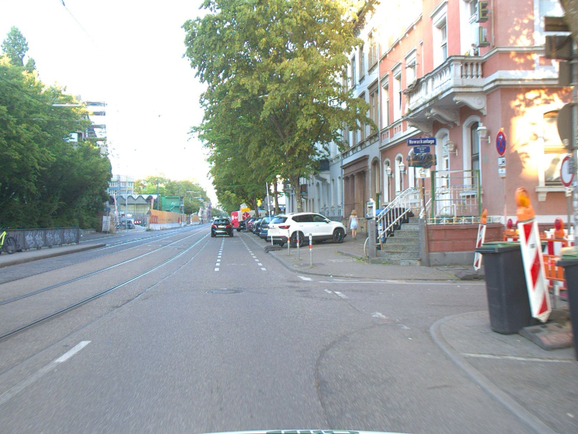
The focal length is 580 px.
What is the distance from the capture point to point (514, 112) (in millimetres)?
16565

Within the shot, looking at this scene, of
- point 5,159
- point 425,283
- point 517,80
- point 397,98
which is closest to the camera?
point 425,283

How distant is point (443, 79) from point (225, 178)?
51.6 metres

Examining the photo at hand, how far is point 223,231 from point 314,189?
12.2 meters

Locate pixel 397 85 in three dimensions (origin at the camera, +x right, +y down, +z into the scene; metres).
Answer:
(5.46, -6.34, 29.49)

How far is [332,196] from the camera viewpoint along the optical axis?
4770cm

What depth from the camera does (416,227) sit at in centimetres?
1797

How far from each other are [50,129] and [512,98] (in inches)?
1554

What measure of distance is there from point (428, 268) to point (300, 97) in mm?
12934

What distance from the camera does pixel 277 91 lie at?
26.4 meters

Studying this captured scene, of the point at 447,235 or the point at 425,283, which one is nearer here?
the point at 425,283

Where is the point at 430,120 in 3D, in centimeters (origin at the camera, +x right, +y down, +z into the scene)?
(531, -342, 2192)

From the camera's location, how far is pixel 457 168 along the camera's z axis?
65.2ft

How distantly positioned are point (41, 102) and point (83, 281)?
119 feet

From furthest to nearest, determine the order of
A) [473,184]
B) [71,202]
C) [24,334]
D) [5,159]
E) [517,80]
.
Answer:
[71,202]
[5,159]
[473,184]
[517,80]
[24,334]

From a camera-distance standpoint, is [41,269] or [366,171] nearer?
[41,269]

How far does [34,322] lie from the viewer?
8667 millimetres

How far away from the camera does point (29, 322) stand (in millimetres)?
8606

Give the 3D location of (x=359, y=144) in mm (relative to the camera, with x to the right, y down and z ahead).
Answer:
(4504, -4405, 37394)

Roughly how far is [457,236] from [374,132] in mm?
18999

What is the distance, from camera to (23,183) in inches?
1644

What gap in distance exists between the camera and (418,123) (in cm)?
2185

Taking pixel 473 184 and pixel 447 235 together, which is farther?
pixel 473 184
